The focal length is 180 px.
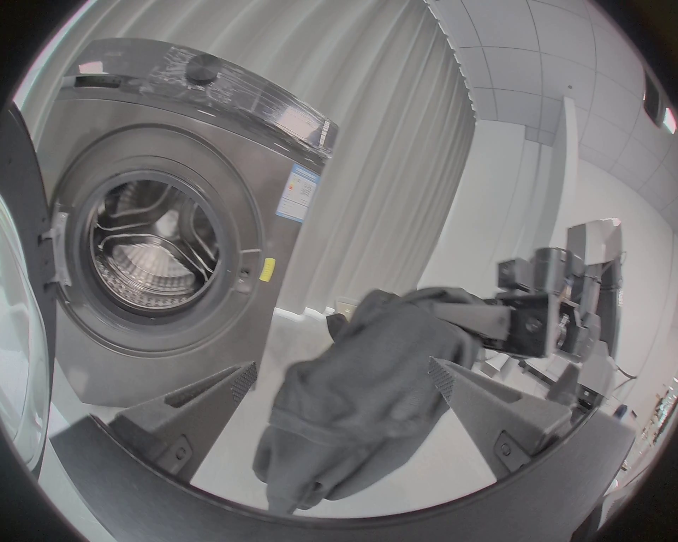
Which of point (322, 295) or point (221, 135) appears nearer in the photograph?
point (221, 135)

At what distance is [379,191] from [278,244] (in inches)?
37.35

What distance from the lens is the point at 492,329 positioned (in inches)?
4.44

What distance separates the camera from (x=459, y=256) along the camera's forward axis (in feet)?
6.759

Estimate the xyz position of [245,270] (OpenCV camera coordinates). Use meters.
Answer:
(-0.195, -0.001, 0.362)

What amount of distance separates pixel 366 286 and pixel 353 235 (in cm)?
55.0

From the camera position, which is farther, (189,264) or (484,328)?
(189,264)

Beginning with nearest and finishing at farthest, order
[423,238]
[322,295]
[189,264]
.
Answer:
[189,264] → [322,295] → [423,238]

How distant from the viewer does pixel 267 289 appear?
409 mm

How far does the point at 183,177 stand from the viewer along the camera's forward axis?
8.67 inches

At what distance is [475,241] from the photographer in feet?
6.347

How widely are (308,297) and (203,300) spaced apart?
2.585ft

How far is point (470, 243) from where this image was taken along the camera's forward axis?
1973 millimetres

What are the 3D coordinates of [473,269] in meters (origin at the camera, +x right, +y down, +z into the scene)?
(1.665, -0.018, 1.949)

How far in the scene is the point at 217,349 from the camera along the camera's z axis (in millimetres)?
379

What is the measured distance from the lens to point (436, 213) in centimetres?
184.7

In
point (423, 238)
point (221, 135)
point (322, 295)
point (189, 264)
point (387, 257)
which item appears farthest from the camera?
point (423, 238)

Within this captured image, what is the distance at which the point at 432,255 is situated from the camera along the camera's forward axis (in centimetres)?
229.1

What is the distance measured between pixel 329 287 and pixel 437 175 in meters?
1.487

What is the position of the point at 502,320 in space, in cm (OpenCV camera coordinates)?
(13.1, 4.0, 11.3)

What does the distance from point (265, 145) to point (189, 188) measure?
0.149m

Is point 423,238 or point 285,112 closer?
point 285,112

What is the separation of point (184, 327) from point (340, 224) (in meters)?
0.931
